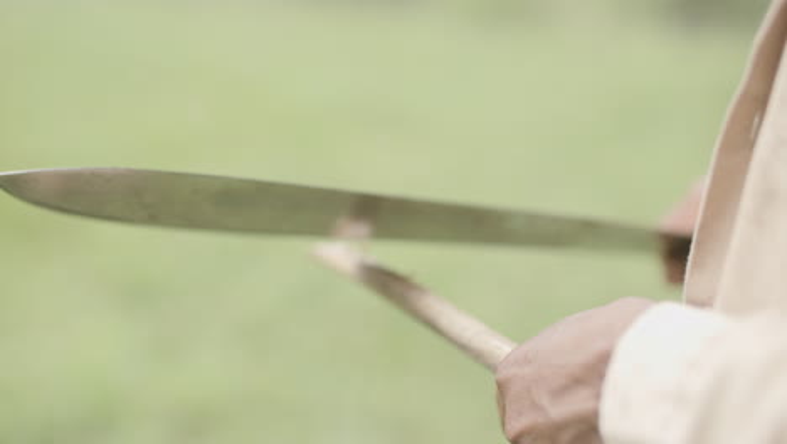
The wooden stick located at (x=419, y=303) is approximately 2 cm in width.
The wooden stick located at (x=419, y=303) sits 107 cm from the camera.
